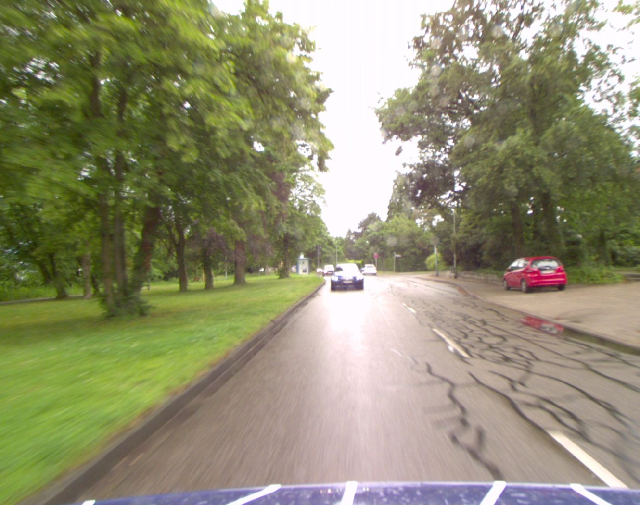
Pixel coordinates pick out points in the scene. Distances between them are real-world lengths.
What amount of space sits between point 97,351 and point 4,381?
2114 millimetres

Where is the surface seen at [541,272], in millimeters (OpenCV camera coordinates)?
(9125, 799, 17195)

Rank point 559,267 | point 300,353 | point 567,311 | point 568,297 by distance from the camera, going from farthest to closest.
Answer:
point 559,267 > point 568,297 > point 567,311 > point 300,353

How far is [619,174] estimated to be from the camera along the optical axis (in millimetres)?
17646

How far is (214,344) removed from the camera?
8.01 meters

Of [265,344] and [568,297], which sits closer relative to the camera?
[265,344]

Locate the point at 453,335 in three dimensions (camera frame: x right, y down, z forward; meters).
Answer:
(2.91, 1.79, 9.18)

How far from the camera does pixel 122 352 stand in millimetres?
8005

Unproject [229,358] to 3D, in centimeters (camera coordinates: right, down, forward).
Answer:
(-142, 171, 718)

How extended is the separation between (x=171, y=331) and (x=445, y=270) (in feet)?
116

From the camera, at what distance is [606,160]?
1598 cm

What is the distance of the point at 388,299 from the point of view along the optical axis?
688 inches

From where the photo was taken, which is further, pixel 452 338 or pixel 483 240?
pixel 483 240

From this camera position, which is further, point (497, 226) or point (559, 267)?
point (497, 226)

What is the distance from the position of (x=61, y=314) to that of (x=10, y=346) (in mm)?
8481

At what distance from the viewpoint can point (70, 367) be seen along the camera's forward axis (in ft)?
23.5

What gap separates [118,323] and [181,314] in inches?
76.6

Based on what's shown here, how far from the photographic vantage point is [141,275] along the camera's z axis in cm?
1356

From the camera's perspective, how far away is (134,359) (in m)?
7.12

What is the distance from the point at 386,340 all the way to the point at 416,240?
5540 centimetres

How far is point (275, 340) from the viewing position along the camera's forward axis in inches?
379

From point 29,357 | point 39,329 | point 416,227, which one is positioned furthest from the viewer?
point 416,227

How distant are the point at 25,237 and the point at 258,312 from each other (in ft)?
64.4
